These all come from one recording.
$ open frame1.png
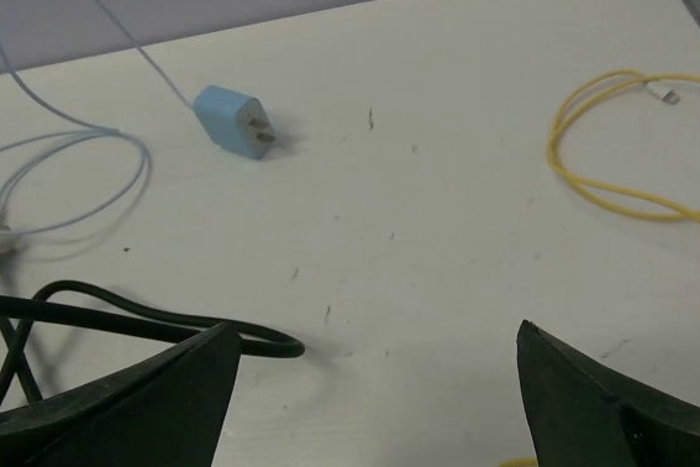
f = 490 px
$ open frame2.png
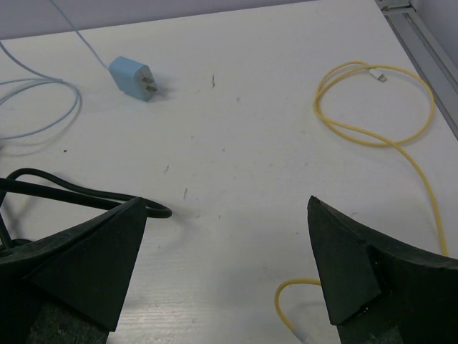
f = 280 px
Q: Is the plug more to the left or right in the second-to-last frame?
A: Left
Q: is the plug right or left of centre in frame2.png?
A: Left
